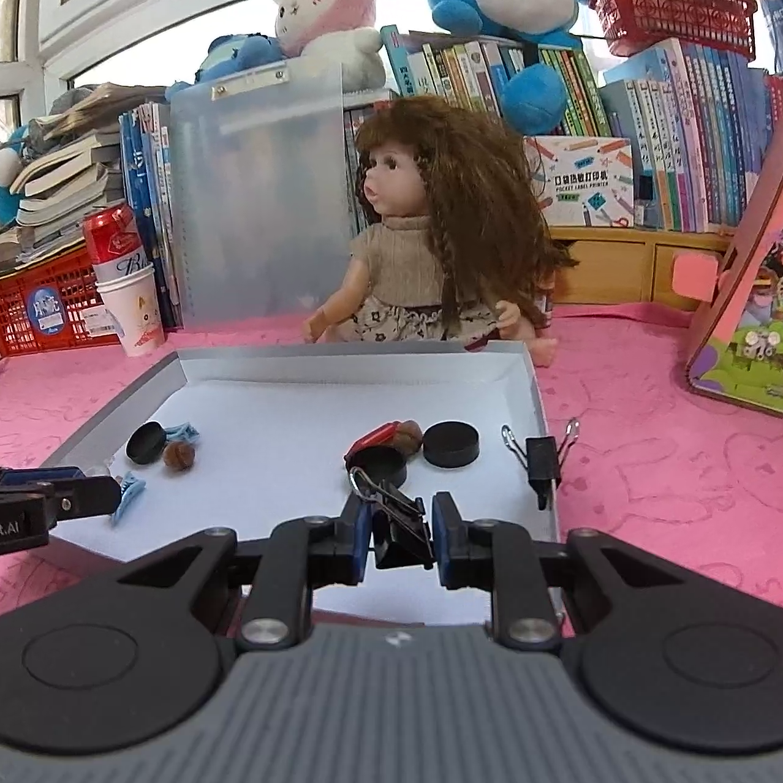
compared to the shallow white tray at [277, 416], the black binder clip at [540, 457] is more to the right in this shot.
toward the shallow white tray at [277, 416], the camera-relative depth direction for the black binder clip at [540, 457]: farther
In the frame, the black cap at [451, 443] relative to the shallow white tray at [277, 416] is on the right.
